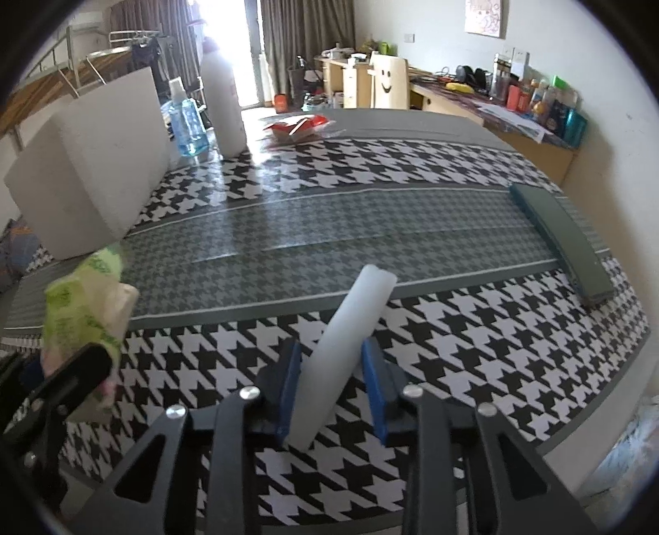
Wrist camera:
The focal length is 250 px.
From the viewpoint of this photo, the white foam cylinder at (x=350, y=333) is 0.13 m away.
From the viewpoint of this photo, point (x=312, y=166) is 0.25 m away.
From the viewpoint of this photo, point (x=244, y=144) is 0.28 m away.
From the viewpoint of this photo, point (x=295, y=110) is 2.66 m away.
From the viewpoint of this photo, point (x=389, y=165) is 0.25 m away.
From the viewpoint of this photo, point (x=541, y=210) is 0.19 m away.
